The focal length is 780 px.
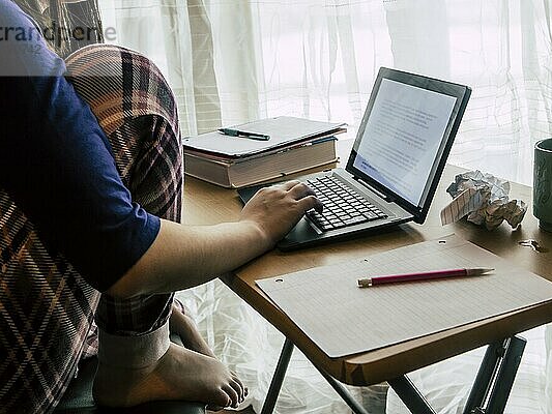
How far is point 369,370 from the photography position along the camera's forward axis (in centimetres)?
68

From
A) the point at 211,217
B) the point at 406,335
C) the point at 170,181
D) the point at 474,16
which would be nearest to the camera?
the point at 406,335

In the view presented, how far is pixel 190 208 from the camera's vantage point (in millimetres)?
1172

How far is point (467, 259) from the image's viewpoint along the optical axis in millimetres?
882

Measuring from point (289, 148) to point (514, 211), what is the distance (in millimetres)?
429

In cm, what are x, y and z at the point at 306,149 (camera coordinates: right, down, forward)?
(5, -10, 130)

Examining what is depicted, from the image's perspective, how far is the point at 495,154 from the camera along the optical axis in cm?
157

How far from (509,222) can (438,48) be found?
666 millimetres

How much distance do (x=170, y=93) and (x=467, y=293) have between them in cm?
42

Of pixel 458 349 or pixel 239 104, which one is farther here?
pixel 239 104

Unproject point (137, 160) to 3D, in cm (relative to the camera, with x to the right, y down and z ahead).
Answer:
(-16, -5, 87)

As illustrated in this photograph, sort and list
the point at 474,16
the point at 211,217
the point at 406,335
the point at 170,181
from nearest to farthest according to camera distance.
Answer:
the point at 406,335 < the point at 170,181 < the point at 211,217 < the point at 474,16

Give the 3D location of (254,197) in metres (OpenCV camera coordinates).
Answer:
(-0.03, -0.01, 1.04)

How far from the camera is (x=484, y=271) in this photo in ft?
2.75

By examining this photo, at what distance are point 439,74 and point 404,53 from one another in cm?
8

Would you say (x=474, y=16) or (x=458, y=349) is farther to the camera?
(x=474, y=16)

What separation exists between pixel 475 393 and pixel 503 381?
2.1 inches

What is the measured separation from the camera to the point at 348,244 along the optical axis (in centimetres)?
97

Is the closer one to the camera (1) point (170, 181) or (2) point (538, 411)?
(1) point (170, 181)

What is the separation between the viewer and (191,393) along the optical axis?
984 mm

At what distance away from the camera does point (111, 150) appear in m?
0.83

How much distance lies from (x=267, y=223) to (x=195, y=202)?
10.1 inches

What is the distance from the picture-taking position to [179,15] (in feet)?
5.46
